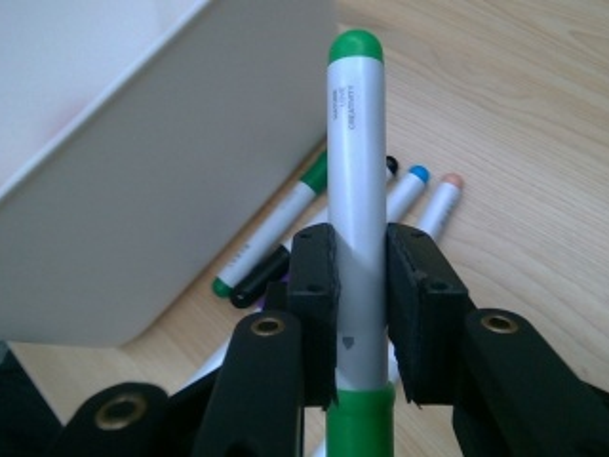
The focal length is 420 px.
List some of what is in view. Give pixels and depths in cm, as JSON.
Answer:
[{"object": "bin wall", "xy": [109, 191], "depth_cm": 17.1}, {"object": "marker", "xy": [356, 143], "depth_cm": 9.4}]

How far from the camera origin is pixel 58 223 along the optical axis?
0.16m

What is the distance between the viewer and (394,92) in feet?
0.96

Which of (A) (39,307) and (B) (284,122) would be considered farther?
(B) (284,122)

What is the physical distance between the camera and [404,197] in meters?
0.25

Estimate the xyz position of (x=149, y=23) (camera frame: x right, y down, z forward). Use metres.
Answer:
(-0.119, -0.158, 0.322)

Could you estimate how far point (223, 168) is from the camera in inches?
8.55

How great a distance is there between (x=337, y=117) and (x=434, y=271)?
42 mm

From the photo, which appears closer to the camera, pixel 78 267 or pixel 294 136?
pixel 78 267

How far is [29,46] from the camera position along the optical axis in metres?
0.28

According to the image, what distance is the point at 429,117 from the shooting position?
278mm

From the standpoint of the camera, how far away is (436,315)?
0.07m

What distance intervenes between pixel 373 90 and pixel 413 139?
18.9 cm

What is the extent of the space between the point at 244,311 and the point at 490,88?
220mm

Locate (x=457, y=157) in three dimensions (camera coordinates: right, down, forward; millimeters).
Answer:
(99, -46, 263)

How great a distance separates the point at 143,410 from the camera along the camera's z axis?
0.06 m

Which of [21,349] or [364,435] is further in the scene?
[21,349]
